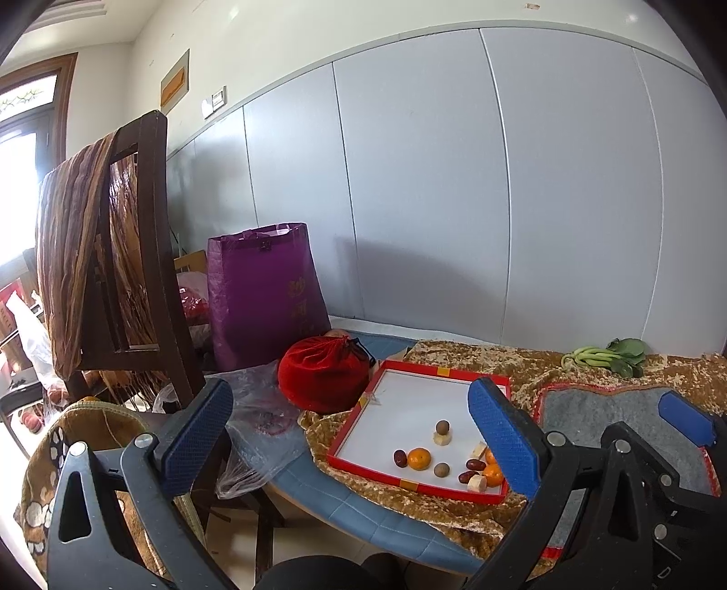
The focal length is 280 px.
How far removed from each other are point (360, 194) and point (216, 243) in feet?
1.234

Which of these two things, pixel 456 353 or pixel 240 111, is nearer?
pixel 456 353

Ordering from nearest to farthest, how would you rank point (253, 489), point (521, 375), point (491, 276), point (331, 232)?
1. point (253, 489)
2. point (521, 375)
3. point (491, 276)
4. point (331, 232)

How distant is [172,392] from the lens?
43.8 centimetres

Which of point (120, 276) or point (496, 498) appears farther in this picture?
point (120, 276)

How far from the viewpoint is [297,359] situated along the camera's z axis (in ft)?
1.642

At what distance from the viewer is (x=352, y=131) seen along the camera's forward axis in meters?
0.615

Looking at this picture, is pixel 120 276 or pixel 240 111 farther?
pixel 240 111

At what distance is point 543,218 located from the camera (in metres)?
0.460

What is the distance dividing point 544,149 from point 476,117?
0.156m

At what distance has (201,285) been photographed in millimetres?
696

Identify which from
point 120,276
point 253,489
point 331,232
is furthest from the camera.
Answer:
point 331,232

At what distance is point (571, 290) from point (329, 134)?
0.700 meters

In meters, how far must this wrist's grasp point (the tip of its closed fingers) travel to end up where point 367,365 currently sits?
0.412

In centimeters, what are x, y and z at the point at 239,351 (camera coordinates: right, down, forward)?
(-22.7, 11.1, 53.7)

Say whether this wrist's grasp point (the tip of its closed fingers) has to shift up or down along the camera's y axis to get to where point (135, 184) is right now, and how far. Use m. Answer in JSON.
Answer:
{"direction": "up", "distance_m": 0.216}

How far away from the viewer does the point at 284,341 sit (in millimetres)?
568

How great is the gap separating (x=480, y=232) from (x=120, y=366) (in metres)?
0.735

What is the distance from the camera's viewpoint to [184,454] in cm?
6.7

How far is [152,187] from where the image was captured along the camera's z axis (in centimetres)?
28.7

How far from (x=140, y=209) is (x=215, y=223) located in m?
0.846

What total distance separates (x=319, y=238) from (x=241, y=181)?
40.0 cm

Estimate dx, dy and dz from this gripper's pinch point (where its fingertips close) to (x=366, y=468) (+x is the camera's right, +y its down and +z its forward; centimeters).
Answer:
(2.3, 19.7, 19.8)

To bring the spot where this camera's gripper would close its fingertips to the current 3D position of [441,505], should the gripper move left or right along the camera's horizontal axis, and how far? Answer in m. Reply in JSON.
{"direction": "right", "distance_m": 0.120}

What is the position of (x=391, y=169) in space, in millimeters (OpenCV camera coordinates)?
(98, -301, 605)

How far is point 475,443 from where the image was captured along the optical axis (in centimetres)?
36.9

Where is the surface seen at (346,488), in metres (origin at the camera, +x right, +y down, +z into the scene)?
(-0.004, 0.269, 0.329)
